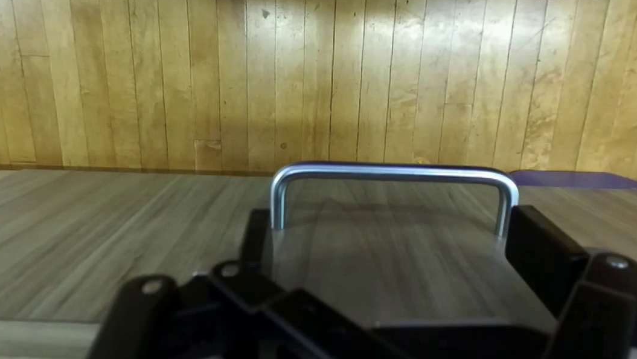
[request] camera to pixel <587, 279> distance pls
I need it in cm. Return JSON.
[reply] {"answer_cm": 11.2}
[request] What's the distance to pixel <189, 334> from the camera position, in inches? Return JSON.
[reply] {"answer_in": 4.5}
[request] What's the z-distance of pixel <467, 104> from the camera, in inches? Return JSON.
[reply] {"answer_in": 34.6}
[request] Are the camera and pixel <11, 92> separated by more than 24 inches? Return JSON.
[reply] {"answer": true}
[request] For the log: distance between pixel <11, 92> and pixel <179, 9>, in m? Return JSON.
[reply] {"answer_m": 0.387}
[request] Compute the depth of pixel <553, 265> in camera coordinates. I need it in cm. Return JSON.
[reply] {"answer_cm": 13.4}
